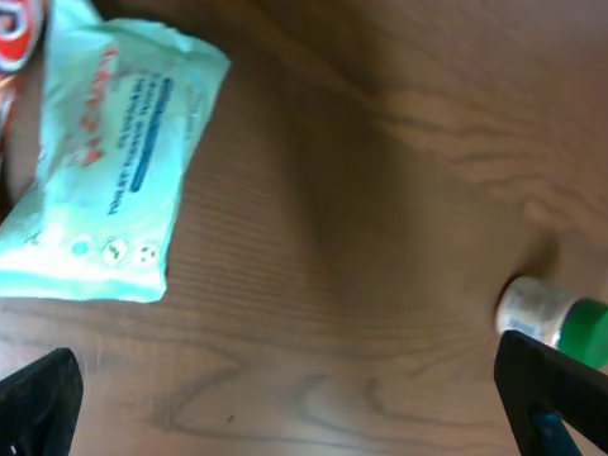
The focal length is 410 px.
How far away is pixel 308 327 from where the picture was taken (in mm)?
287

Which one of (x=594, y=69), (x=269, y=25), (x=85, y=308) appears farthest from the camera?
(x=594, y=69)

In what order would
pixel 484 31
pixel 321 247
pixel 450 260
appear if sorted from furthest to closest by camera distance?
pixel 450 260 → pixel 484 31 → pixel 321 247

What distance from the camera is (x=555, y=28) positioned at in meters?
0.372

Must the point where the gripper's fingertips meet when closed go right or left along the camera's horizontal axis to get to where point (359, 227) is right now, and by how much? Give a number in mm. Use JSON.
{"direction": "right", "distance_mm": 45}

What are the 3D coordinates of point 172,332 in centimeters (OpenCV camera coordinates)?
(-7.4, 5.9, 22.8)

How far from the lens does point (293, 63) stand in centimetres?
23.1

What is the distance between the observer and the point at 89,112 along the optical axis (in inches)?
5.71

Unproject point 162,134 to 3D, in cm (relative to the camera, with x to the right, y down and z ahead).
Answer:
(-6.0, -3.9, 16.9)

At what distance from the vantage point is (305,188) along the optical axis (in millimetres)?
257

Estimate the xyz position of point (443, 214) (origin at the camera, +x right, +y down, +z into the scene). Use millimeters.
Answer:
(114, -11, 344)

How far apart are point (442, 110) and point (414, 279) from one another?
13.3 centimetres

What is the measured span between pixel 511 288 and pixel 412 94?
24.5 centimetres

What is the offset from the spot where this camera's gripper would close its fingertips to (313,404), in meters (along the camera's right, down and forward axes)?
(0.013, 0.098, 0.214)

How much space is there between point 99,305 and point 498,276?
0.367 m

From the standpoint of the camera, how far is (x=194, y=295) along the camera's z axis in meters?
0.230

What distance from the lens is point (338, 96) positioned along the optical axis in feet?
0.836

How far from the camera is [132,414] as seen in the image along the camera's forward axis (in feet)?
0.739

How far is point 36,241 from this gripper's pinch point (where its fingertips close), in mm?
113

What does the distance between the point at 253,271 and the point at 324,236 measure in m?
0.055

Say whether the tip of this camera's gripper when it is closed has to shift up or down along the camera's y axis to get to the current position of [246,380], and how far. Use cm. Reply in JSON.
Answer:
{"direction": "down", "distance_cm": 6.5}

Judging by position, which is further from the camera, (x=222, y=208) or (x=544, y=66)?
(x=544, y=66)

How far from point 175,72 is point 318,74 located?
0.101m

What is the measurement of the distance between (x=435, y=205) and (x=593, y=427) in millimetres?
275

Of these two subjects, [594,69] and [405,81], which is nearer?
[405,81]

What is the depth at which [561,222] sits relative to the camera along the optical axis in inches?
18.48

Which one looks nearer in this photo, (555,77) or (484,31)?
(484,31)
